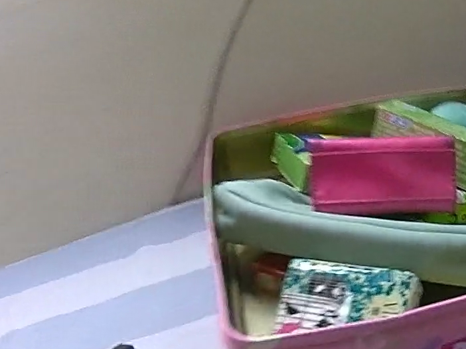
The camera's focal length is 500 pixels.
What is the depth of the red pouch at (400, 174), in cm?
34.2
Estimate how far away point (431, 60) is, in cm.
57.0
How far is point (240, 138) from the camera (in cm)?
47.8
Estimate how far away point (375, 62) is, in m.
0.54
